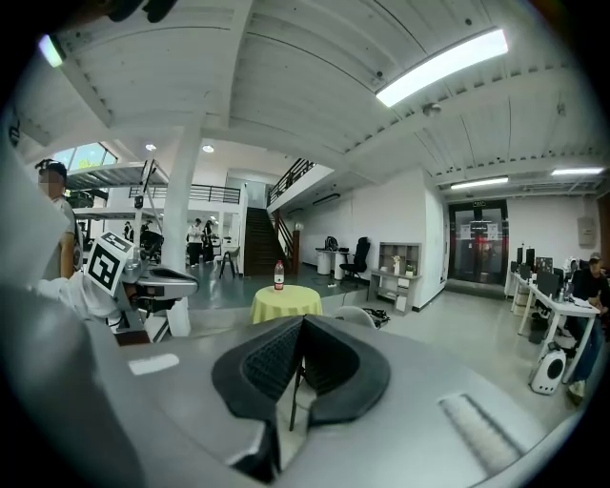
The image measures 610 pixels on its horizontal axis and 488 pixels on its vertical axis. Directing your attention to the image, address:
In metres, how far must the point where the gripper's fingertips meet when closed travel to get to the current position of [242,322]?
2.152

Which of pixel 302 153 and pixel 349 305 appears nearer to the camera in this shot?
pixel 302 153

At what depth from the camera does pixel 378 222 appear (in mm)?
3104

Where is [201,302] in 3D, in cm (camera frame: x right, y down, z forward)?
(-150.5, 85.3, 174.3)

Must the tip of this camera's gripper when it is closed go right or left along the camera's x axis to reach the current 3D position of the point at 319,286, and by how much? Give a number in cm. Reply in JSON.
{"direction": "right", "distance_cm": 32.3}

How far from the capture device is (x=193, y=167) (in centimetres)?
146.7

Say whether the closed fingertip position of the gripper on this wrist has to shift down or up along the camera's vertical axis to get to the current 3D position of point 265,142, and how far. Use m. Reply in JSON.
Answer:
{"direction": "up", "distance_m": 1.535}

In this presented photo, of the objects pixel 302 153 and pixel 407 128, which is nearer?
pixel 407 128

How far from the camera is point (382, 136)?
63.95 inches

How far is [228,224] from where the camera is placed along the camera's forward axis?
7.010 metres

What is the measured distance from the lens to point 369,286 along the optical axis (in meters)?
2.862

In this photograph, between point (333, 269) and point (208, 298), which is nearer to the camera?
point (208, 298)

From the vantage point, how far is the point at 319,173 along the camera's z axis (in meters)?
3.012

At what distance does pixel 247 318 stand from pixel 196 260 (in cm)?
368.6

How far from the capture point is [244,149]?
651.8 centimetres

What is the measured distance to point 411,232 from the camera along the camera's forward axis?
2.431 metres

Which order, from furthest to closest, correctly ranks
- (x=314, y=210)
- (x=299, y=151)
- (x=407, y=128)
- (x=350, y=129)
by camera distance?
(x=314, y=210)
(x=299, y=151)
(x=350, y=129)
(x=407, y=128)

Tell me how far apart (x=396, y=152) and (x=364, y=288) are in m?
2.758

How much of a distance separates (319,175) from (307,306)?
2801mm

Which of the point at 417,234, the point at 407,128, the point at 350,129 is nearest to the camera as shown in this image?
the point at 407,128

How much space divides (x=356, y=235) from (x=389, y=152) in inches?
84.02

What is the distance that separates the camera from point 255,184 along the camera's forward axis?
814.9 centimetres

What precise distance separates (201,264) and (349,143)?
549.0 cm

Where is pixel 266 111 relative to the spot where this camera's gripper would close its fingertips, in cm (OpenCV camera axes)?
(-49.8, -177.7, 134.5)

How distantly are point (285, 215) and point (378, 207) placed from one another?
15.299ft

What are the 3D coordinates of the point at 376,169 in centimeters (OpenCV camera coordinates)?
(151.4, -160.2, 269.3)

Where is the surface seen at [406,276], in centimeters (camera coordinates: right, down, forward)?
(176.2, 57.2, 217.0)
